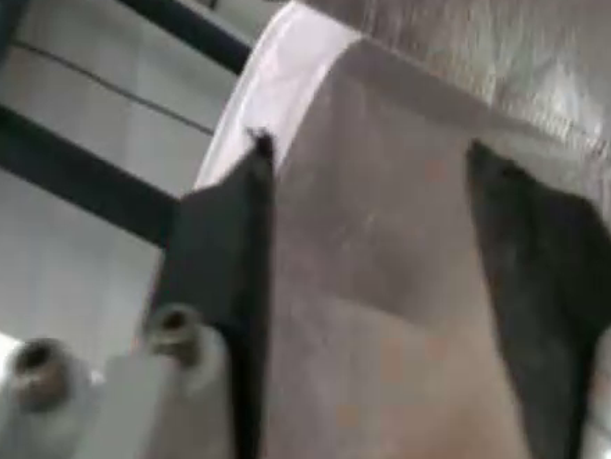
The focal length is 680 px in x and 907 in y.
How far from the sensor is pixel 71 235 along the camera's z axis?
3.017 ft

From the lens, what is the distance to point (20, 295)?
0.819 metres

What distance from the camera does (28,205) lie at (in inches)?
35.65

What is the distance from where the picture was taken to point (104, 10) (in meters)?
1.283
